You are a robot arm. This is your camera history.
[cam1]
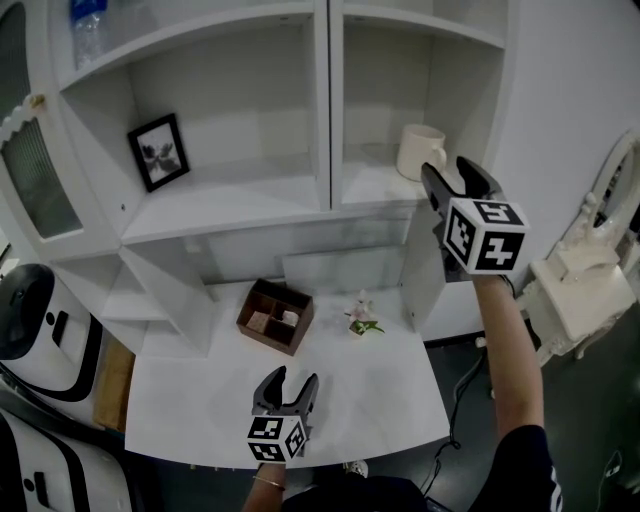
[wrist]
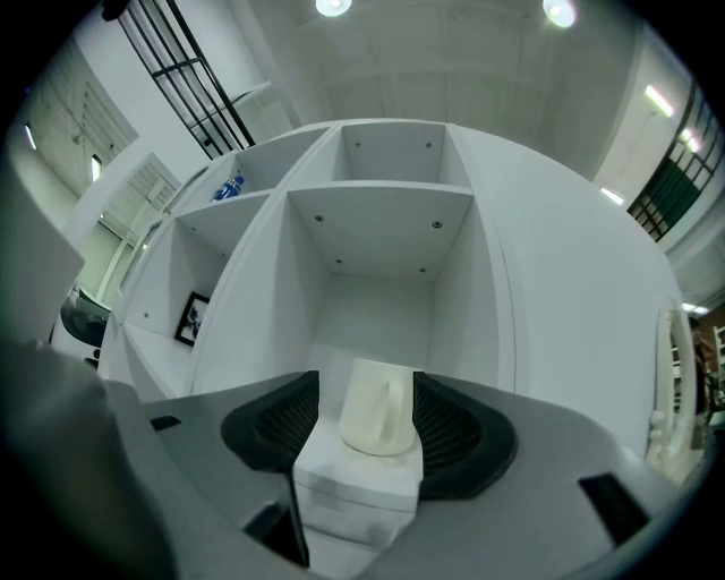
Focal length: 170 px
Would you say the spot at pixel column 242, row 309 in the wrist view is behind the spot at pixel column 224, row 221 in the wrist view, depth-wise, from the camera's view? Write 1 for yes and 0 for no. 0
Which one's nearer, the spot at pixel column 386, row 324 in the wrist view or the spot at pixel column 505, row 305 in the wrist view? the spot at pixel column 505, row 305 in the wrist view
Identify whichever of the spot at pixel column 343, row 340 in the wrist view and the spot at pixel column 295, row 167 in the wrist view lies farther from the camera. the spot at pixel column 343, row 340 in the wrist view
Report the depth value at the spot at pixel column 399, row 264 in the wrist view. 0.340 metres
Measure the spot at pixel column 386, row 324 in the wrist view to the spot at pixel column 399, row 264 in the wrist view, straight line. 0.129 metres
